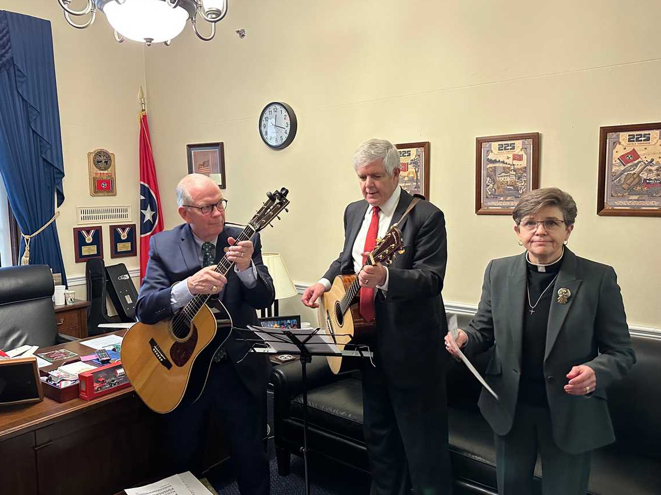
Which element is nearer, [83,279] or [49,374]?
[49,374]

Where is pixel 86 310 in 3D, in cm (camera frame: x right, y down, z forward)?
(-193, 50, 397)

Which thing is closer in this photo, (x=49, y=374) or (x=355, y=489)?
(x=49, y=374)

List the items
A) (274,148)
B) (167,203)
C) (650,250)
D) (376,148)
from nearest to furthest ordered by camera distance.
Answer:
(376,148) < (650,250) < (274,148) < (167,203)

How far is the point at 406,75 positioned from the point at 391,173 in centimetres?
137

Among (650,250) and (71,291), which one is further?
(71,291)

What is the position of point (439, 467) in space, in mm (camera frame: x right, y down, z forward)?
(438, 880, 2039)

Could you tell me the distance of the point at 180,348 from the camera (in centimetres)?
205

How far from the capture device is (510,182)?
276cm

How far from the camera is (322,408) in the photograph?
2.66 metres

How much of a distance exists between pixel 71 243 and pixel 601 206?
397 centimetres

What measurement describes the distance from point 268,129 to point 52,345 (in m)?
2.12

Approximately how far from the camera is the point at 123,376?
226 cm

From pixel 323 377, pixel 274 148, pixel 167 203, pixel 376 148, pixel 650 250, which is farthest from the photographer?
pixel 167 203

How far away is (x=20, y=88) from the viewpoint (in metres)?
3.80

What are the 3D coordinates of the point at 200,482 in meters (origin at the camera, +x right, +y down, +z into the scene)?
(-0.51, 0.92, 1.99)

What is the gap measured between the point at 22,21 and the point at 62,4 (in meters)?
2.22

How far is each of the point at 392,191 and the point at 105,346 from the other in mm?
1751

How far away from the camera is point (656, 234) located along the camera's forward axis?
241 cm

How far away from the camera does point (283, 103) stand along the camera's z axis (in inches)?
145

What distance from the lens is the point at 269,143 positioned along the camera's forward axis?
382 cm

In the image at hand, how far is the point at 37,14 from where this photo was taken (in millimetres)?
3906

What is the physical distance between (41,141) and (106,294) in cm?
136
